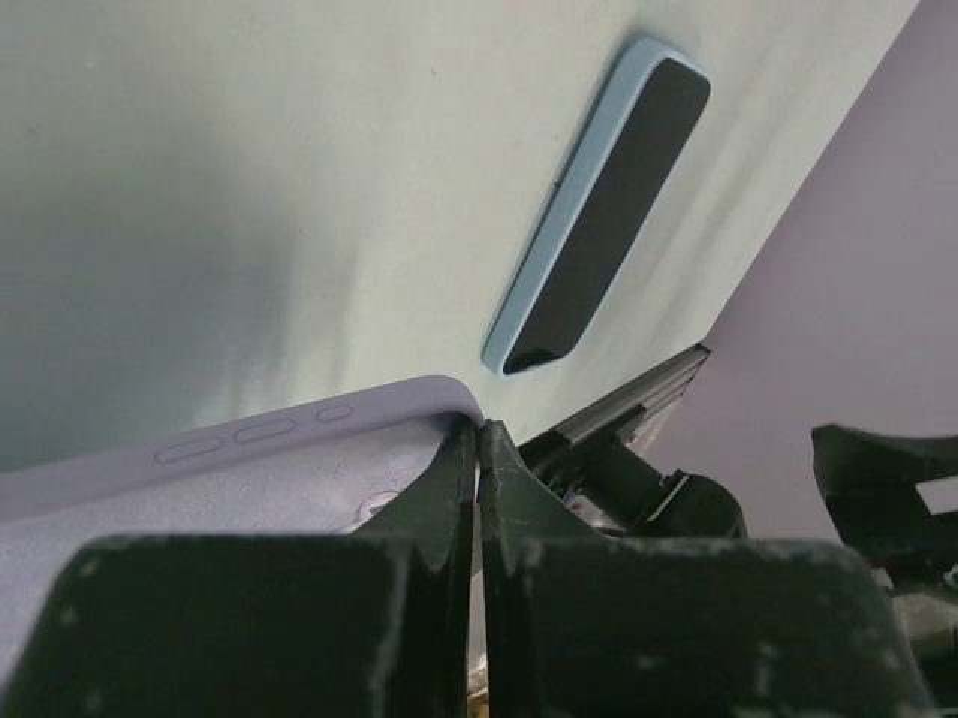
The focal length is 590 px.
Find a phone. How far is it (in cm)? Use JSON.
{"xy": [650, 105], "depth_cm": 21.9}
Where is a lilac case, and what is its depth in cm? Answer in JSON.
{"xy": [310, 467], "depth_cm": 12.6}
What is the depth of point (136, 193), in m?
0.112
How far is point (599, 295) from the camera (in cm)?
30.4
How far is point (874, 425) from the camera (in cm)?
69.7
